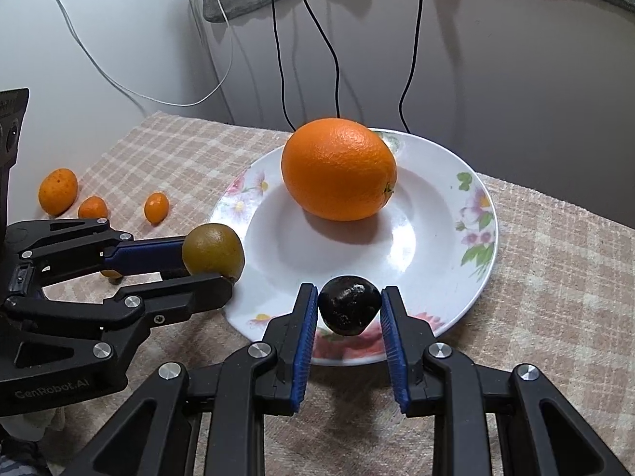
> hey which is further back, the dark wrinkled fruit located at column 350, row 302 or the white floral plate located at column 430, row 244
white floral plate
